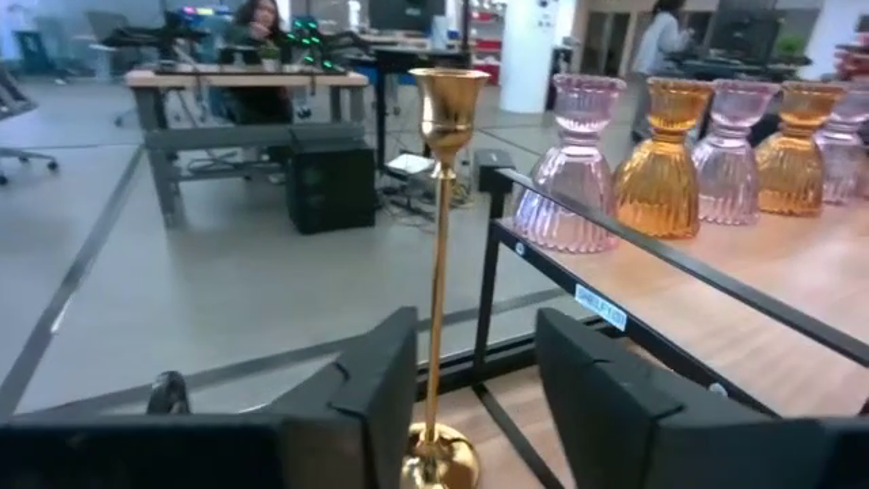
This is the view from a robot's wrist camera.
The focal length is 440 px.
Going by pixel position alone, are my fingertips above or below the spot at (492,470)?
Above
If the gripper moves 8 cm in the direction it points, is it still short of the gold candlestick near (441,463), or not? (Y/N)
Y
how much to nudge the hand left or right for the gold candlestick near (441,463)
0.8 cm to the left
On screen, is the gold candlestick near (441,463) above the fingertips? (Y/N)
N
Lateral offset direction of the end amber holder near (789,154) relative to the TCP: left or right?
Right
